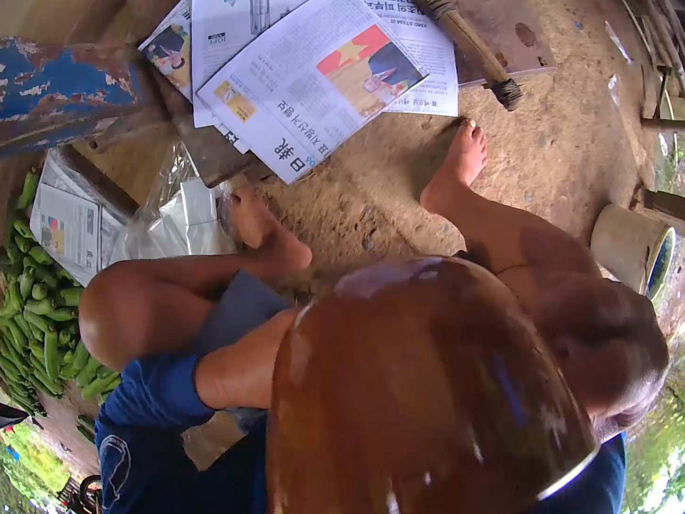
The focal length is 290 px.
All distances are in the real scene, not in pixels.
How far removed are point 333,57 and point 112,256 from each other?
0.657 metres

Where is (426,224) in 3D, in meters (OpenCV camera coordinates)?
(0.208, -0.079, 0.688)

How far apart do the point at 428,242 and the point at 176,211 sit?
599 millimetres

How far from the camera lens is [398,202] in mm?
660

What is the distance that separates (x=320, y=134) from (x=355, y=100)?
0.072 metres

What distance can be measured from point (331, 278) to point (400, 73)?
0.497 m

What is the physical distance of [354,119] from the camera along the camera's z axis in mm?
376

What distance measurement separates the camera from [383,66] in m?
0.347

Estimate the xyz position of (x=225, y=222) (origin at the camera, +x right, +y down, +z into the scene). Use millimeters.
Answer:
(-255, -77, 594)

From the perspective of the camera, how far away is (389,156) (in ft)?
2.036

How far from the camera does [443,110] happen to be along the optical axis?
382 mm

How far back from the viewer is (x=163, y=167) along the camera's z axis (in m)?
0.532

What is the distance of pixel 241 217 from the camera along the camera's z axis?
0.597 m

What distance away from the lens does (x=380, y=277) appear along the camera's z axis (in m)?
0.732

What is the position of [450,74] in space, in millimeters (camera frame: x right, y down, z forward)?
(170, -279, 356)

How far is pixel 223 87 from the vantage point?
329 millimetres

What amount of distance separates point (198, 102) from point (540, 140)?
823 mm

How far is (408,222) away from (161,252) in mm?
583
